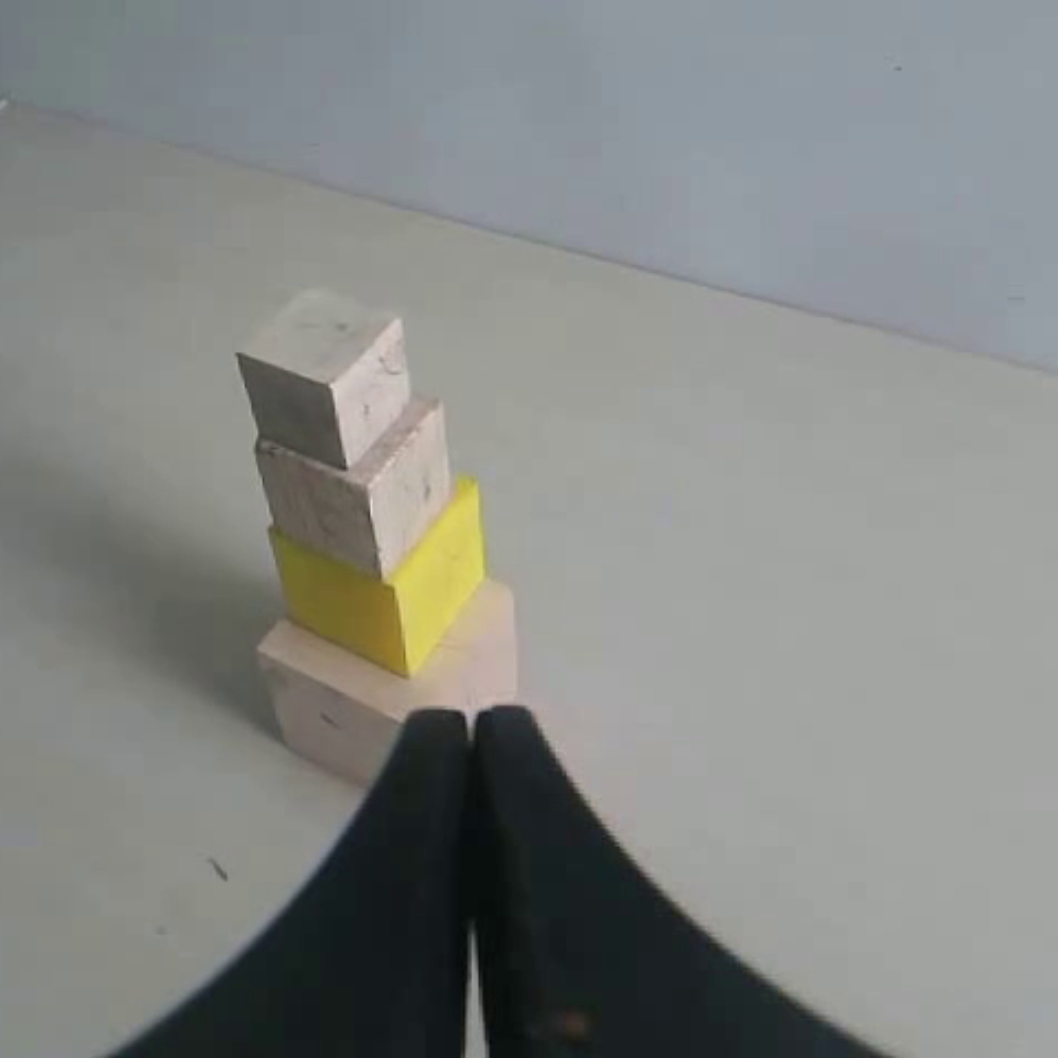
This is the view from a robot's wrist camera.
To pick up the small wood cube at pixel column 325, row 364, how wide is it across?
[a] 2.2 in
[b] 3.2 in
a
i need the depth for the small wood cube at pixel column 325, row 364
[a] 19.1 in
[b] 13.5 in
b
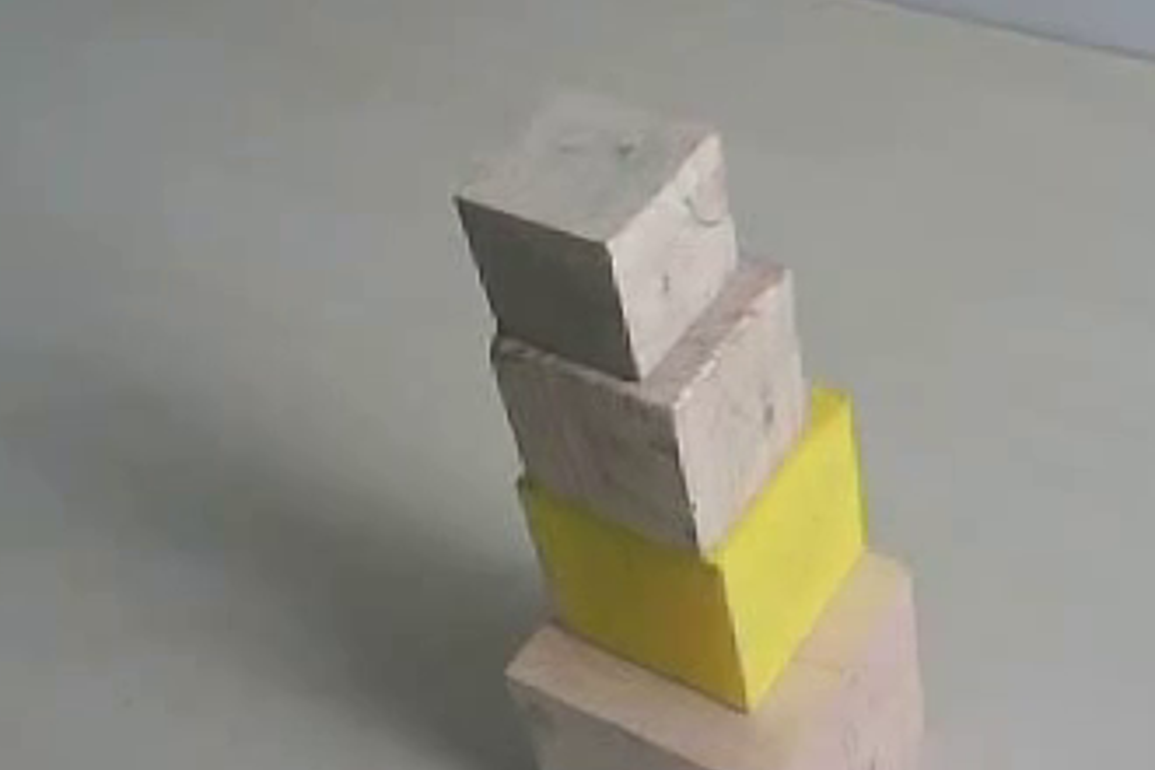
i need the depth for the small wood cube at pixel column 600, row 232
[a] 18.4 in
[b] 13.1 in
b
